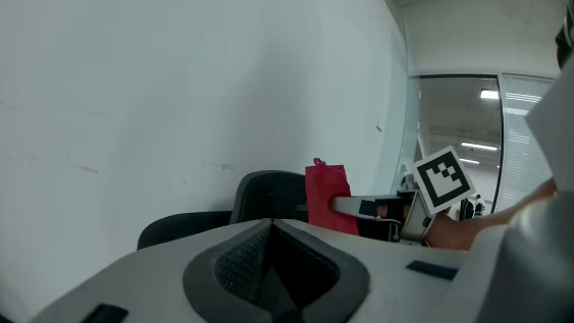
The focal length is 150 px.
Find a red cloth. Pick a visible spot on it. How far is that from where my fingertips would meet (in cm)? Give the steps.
Where the fingertips would meet: at (280, 214), depth: about 11.0 cm
Red cloth: at (326, 181), depth: about 24.2 cm
Forward = object depth - fingertip depth = 24.2 - 11.0 = 13.2 cm
Right of the fingertips: about 8.6 cm
Down from the fingertips: about 0.9 cm
Total distance = sqrt(forward^2 + right^2 + down^2) = sqrt(13.2^2 + 8.6^2 + 0.9^2) = 15.8 cm
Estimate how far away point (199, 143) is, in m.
0.300
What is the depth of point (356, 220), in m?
0.209
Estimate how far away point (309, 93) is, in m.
0.444
